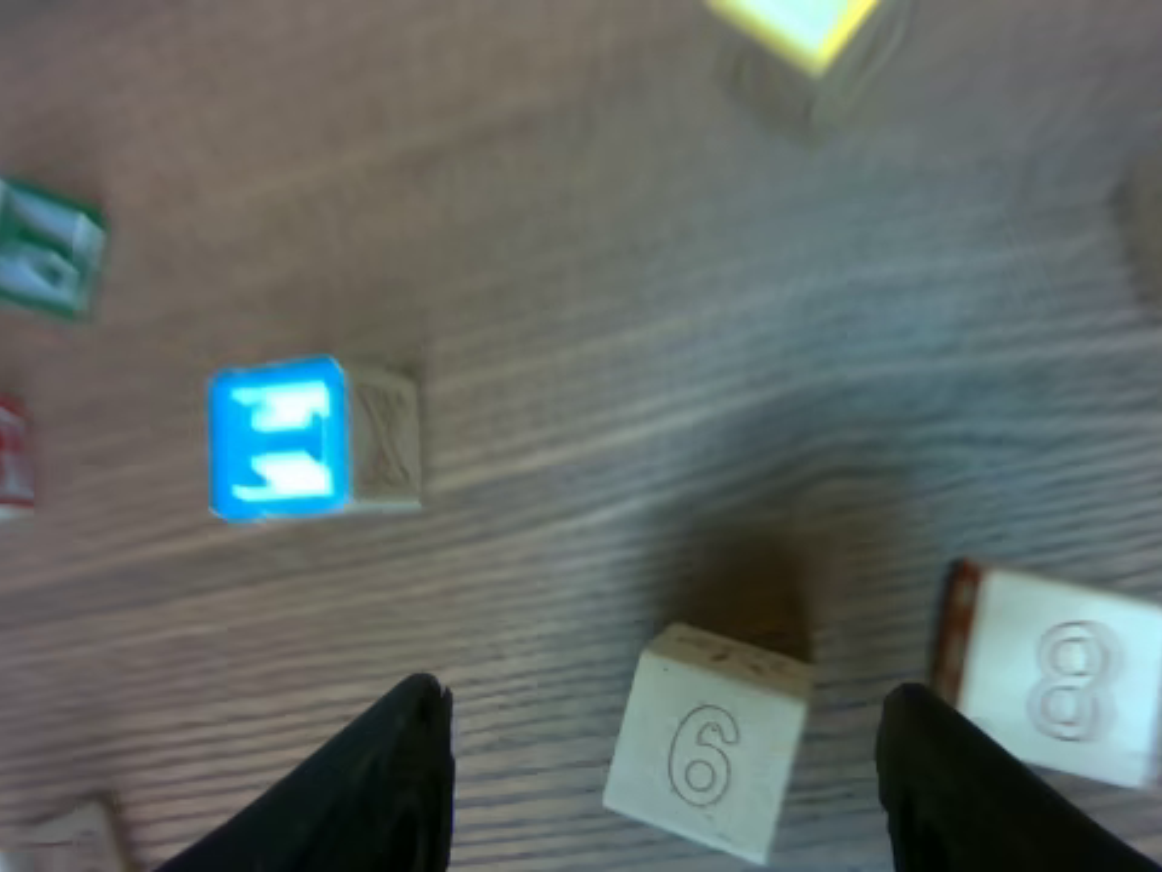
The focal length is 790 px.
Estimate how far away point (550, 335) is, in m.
0.18
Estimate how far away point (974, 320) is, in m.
0.16
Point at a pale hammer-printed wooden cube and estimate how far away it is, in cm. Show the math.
Pixel: (722, 693)
Endpoints: (626, 719), (792, 763)
Apparent size = √((792 - 626)² + (763 - 719)²) = 172 px
Physical size ≈ 3.0 cm
Distance = focal length × physical size / apparent size = 790 × 3.0 / 172 = 13.8 cm
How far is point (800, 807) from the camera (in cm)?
16.2
